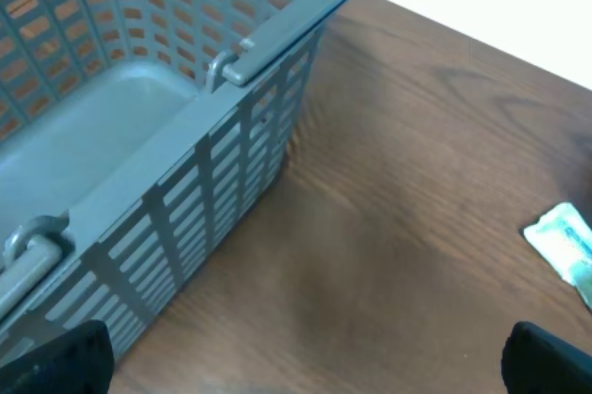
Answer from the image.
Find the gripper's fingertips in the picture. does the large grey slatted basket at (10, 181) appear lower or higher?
higher
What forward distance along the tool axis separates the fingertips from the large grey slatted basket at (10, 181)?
approx. 31.1 cm
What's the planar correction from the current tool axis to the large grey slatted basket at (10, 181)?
left 29.0 cm / down 10.2 cm
